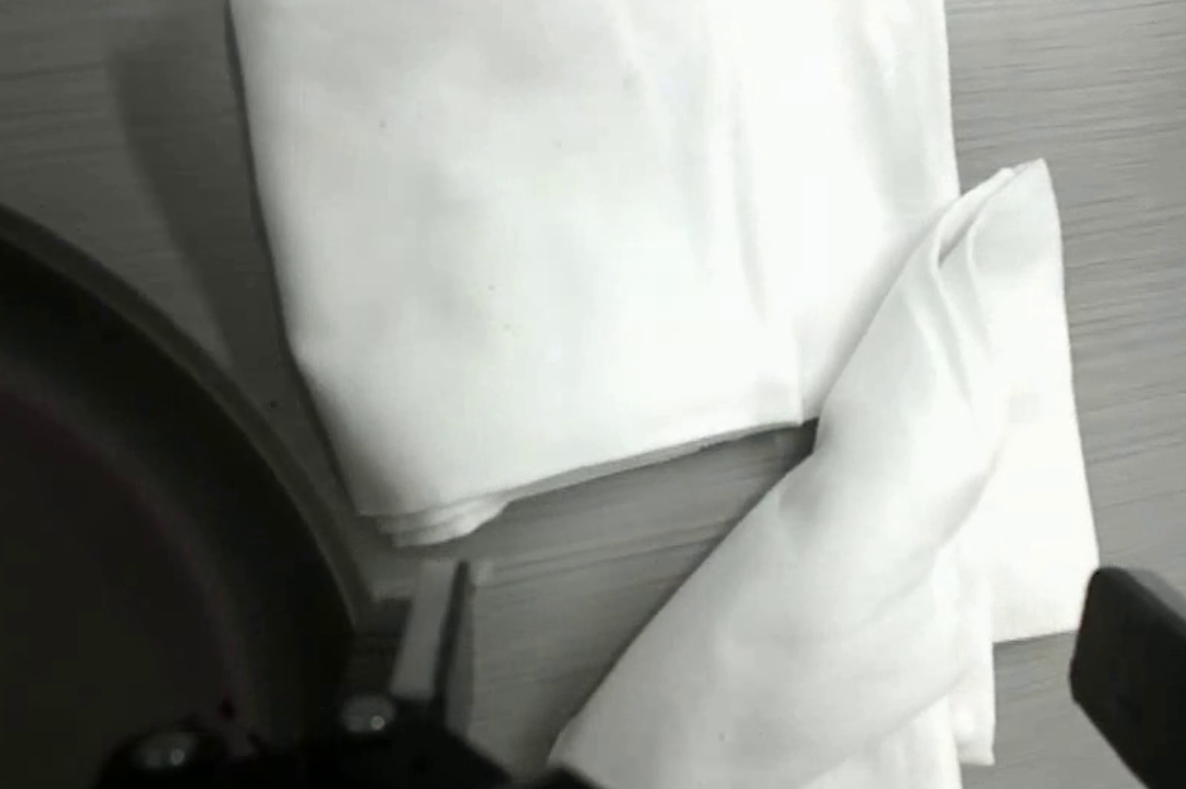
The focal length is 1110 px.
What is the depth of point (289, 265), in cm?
27.9
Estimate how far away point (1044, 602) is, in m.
0.352
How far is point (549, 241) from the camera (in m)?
0.294
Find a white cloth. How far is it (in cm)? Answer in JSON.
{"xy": [604, 127], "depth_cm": 29.5}
